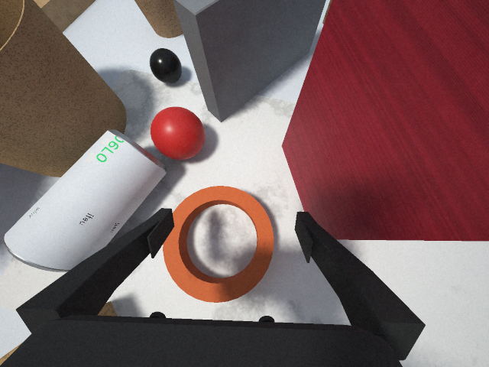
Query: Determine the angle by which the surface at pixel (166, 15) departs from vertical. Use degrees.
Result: 11
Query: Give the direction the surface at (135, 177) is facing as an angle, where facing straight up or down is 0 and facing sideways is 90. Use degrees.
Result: 59
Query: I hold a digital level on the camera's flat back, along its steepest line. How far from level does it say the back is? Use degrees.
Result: 17
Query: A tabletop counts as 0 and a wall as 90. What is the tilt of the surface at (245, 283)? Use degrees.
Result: 0
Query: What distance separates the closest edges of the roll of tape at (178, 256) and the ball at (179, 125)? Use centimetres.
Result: 4.0
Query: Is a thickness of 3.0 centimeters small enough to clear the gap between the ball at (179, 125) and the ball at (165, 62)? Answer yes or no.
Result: Yes
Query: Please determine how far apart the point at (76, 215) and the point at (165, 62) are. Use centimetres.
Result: 19.5
